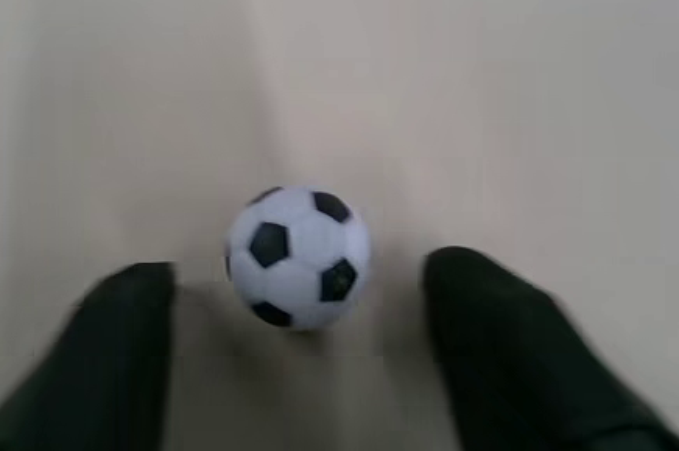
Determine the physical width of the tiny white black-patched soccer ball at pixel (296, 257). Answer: around 2.1 cm
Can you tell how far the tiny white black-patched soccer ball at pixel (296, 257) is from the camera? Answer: around 8.7 cm
